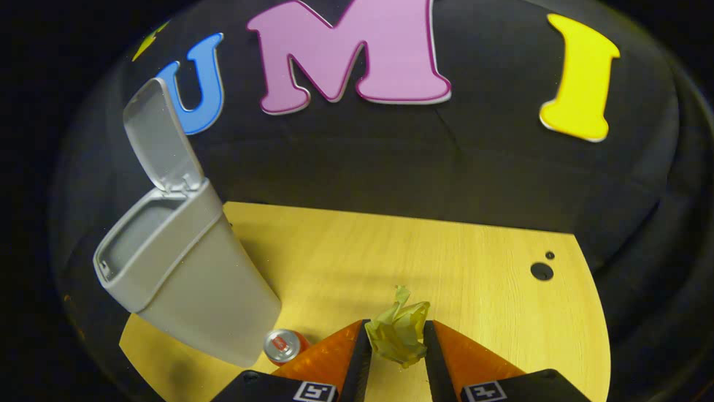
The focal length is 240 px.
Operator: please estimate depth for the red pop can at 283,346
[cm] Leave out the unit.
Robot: 21.5
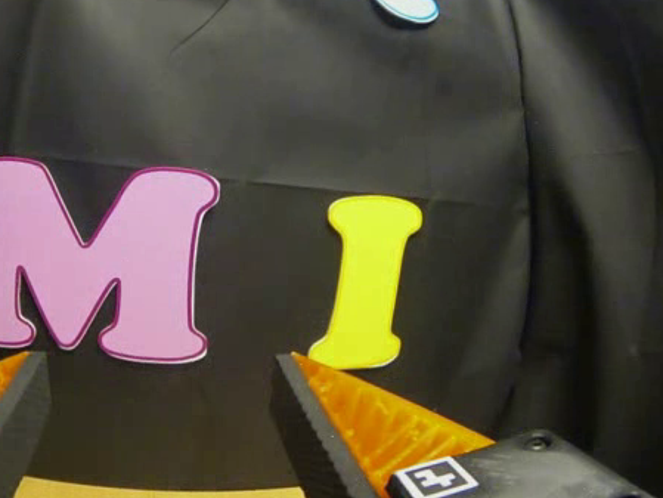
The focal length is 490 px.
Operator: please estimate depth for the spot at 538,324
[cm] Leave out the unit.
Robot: 82.9
